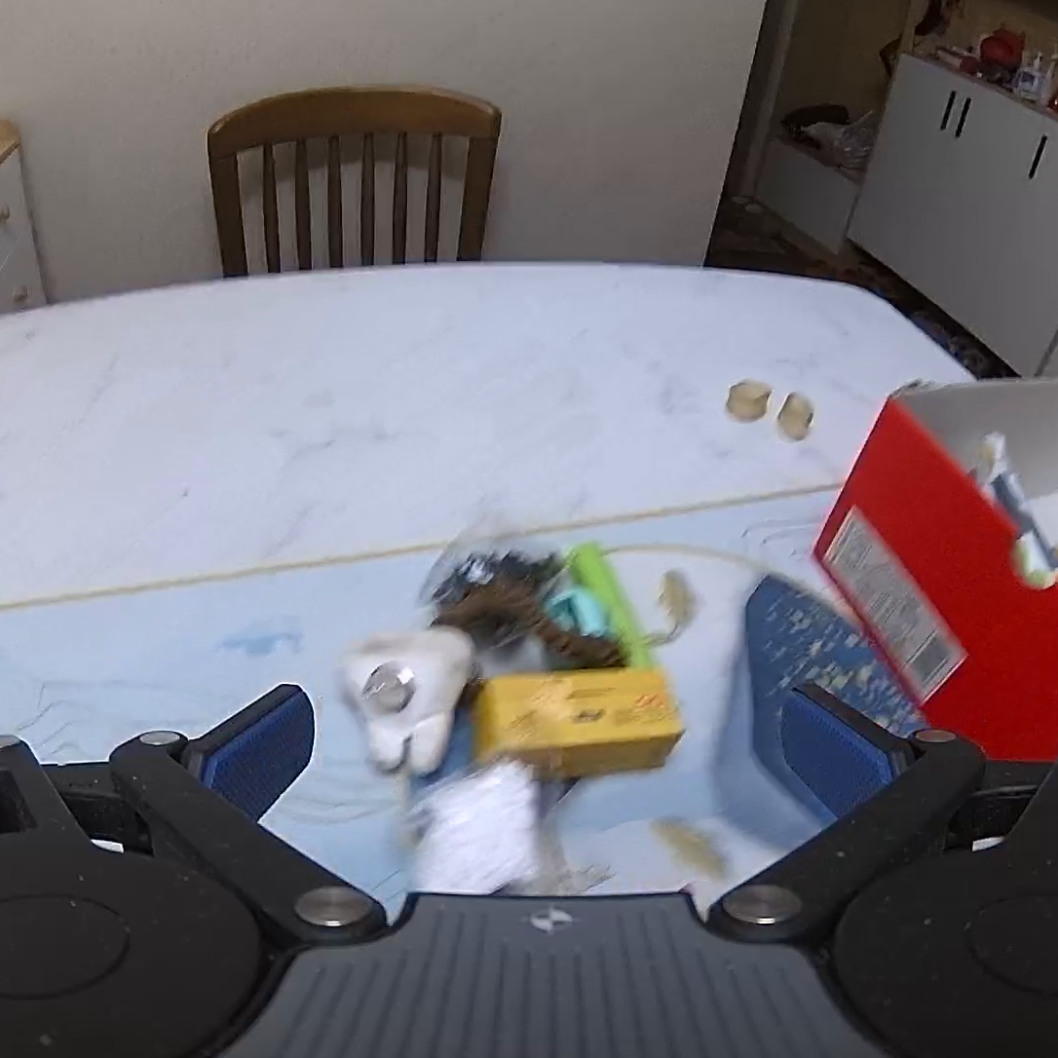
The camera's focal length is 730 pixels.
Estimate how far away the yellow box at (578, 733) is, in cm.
28.5
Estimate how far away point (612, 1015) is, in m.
0.046
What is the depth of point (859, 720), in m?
0.114
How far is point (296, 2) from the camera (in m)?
0.846
